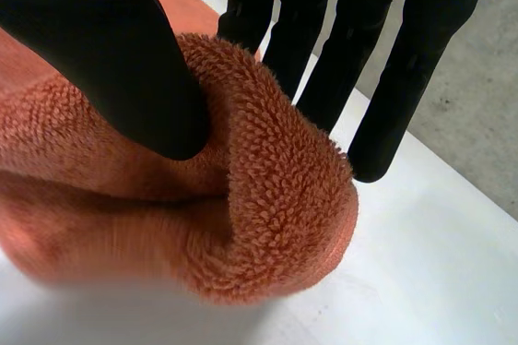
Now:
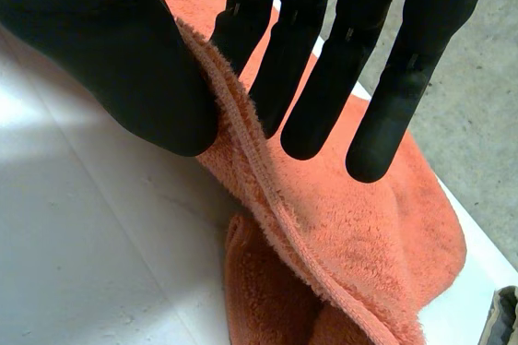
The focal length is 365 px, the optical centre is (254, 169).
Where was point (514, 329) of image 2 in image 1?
out of view
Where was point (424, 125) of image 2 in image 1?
[449, 139]
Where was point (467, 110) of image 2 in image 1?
[486, 119]
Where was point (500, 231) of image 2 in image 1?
out of view
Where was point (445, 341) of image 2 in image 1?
[497, 330]
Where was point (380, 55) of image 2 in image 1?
hidden
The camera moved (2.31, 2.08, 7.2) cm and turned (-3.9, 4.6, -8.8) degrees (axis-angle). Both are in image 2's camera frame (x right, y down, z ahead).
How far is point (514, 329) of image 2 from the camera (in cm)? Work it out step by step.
Same point in image 1: out of view, so can't triangulate
Depth ≈ 28.2 cm
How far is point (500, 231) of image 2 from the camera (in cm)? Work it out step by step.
Same point in image 1: out of view, so can't triangulate
Depth ≈ 54.0 cm
